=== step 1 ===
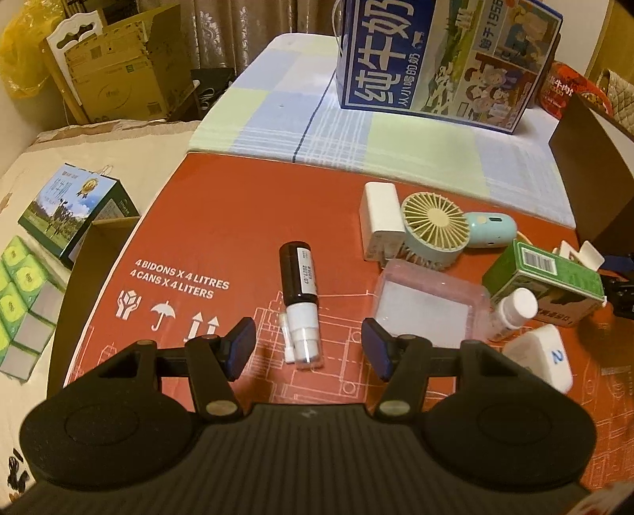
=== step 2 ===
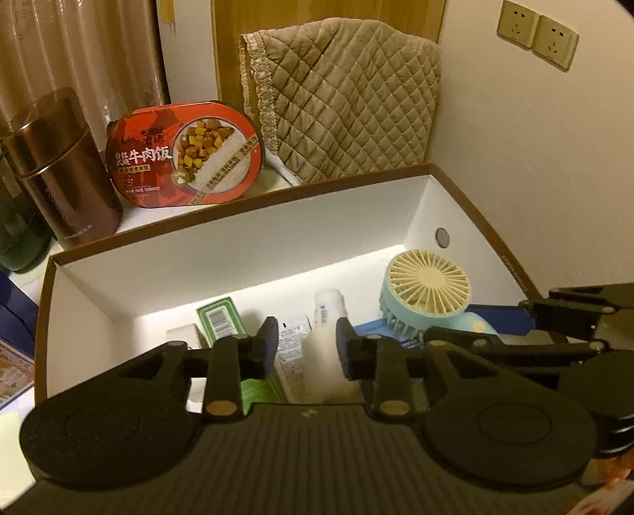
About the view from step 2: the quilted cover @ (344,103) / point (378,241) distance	26.0 centimeters.
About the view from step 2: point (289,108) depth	40.4 centimeters.
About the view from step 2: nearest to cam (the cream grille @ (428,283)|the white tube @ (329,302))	The cream grille.
